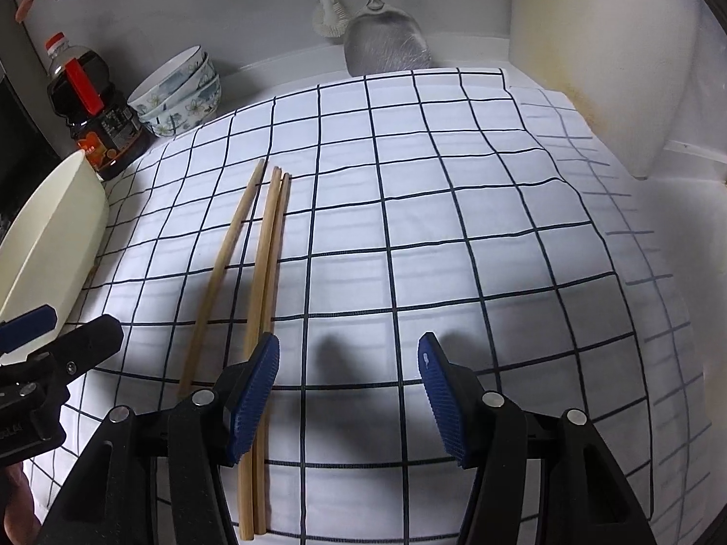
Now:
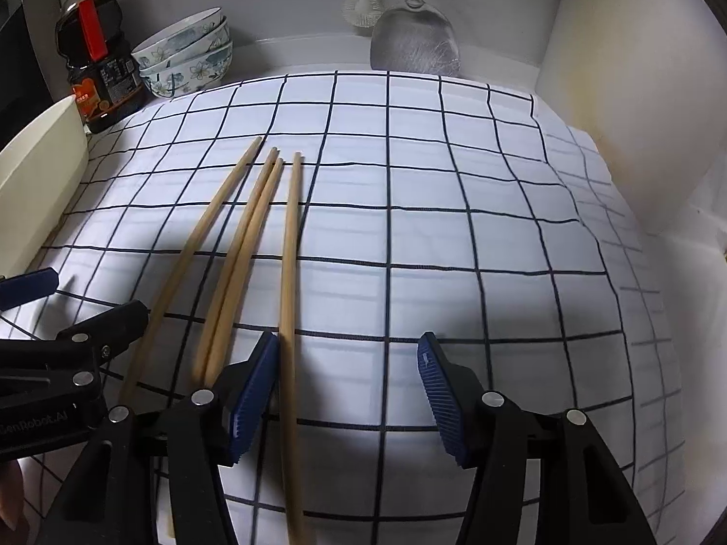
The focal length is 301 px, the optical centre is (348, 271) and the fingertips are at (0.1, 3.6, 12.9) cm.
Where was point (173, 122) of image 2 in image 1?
[181, 159]
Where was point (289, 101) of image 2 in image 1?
[281, 121]
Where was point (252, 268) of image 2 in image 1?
[279, 271]
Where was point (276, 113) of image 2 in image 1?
[272, 134]
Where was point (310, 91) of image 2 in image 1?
[298, 108]
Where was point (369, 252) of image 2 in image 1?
[370, 240]
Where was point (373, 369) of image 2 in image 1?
[386, 336]
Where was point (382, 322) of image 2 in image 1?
[389, 296]
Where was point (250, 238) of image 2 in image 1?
[274, 246]
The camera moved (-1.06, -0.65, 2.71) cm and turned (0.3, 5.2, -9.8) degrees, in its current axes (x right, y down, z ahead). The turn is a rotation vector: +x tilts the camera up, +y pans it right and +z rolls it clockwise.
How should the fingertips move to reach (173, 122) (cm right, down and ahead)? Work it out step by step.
In image 1: (181, 159)
Lens distortion: too large to triangulate
Estimated depth ≈ 22.8 cm
Right of the camera ≈ -17.0 cm
Down from the camera ≈ -14.4 cm
Offset = (right, down, depth) - fingertips = (-17.0, -14.4, 22.8) - (0.1, 3.6, 12.9) = (-17.1, -18.0, 9.9) cm
Between the fingers? no
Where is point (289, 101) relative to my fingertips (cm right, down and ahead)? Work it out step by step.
In image 1: (281, 121)
Lens distortion: too large to triangulate
Estimated depth ≈ 22.7 cm
Right of the camera ≈ -5.1 cm
Down from the camera ≈ -14.8 cm
Offset = (right, down, depth) - fingertips = (-5.1, -14.8, 22.7) - (0.1, 3.6, 12.9) = (-5.2, -18.4, 9.8) cm
Between the fingers? no
